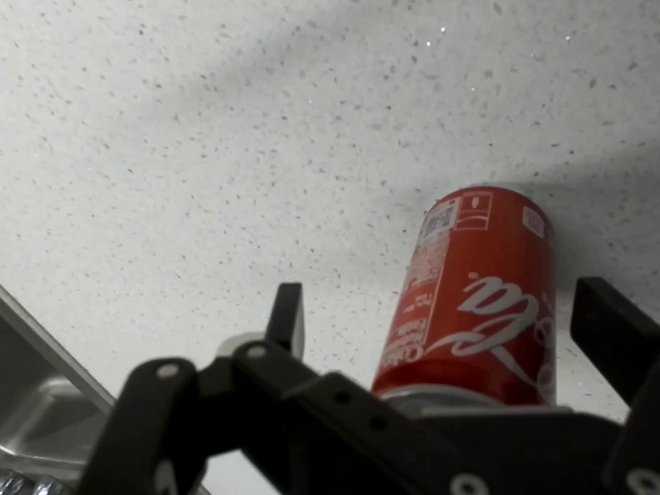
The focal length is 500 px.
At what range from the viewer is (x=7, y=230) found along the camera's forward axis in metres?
0.35

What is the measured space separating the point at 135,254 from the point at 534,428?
27.6cm

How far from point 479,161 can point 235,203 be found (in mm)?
124

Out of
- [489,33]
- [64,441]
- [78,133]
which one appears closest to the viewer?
[489,33]

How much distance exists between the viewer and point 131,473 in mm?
83

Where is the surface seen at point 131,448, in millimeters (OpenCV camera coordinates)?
(-34, 35, 88)

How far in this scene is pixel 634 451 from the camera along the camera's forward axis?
2.98 inches

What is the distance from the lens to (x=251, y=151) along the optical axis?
0.777 feet

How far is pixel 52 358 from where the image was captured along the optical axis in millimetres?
452

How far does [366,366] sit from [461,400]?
17.6cm

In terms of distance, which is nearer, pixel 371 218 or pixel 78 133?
pixel 371 218

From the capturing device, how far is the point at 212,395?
0.11 metres

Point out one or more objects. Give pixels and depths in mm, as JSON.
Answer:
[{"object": "can", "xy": [483, 289], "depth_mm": 165}, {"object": "countertop", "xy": [174, 172], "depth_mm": 262}]

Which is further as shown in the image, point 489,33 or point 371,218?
point 371,218

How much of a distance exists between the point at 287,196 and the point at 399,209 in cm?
5.6

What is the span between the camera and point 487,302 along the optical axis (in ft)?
0.53

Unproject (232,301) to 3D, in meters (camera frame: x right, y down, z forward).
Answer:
(-0.060, 0.033, 0.312)

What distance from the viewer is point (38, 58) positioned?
24.6 cm
